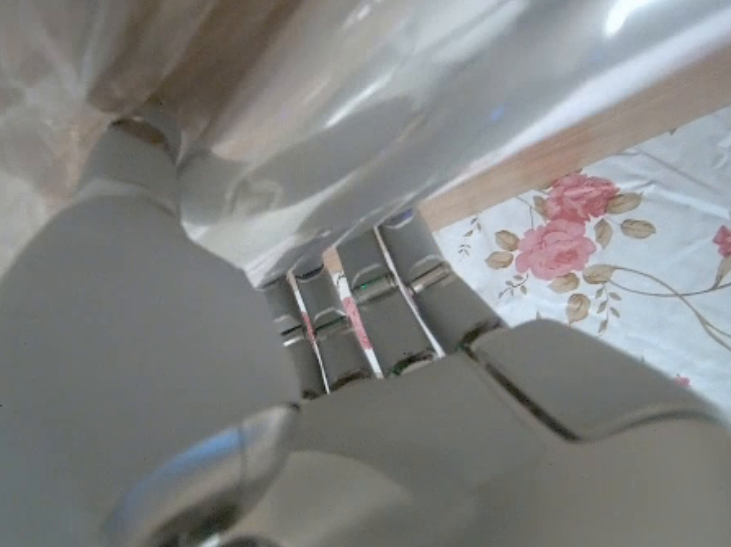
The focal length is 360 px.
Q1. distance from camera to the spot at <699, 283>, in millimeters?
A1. Depth: 356 millimeters.

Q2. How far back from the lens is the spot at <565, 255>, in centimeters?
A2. Roughly 38.5 centimeters.

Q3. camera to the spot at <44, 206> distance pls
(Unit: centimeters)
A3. It's about 11.8 centimeters away.

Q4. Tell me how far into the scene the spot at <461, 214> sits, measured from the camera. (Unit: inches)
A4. Roughly 15.6 inches.

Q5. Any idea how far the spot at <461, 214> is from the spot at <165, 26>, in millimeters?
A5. About 341 millimeters.

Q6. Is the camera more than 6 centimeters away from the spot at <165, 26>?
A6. yep

